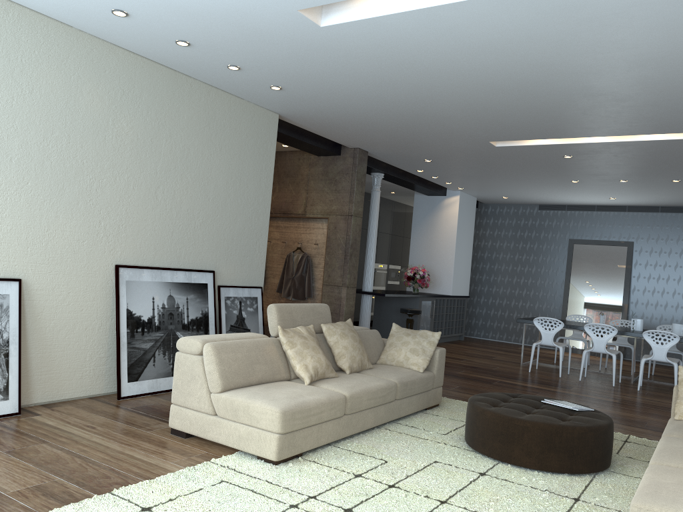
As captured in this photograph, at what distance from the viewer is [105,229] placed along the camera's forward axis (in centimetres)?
505

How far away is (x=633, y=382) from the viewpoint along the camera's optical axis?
27.8ft

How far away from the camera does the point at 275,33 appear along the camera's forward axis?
4462mm

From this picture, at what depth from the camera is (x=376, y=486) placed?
3.46m

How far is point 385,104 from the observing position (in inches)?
240

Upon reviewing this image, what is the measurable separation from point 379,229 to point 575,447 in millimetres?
9821

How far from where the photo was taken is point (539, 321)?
8612 millimetres

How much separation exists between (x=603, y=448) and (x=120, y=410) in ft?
11.9

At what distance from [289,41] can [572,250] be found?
921cm

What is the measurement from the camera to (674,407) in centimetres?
455

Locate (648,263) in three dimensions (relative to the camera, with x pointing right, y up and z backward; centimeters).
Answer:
(590, -13, -1136)

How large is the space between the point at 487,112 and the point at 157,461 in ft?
14.7

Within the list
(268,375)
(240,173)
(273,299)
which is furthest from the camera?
(273,299)

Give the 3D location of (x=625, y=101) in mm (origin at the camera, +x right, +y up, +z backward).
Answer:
(2559, 1392, -5334)

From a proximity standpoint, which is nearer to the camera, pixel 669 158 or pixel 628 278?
pixel 669 158

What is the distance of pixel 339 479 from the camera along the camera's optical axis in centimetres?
354

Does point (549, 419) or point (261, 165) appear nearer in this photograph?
point (549, 419)

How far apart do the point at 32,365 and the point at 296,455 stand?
7.44ft

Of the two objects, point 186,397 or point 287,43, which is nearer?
point 186,397

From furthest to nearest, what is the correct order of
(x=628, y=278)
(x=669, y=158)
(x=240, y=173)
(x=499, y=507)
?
(x=628, y=278)
(x=669, y=158)
(x=240, y=173)
(x=499, y=507)

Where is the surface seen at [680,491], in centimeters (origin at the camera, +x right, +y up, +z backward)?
(156, -108, -272)

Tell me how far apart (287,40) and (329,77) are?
0.87m

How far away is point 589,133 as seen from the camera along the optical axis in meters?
6.50
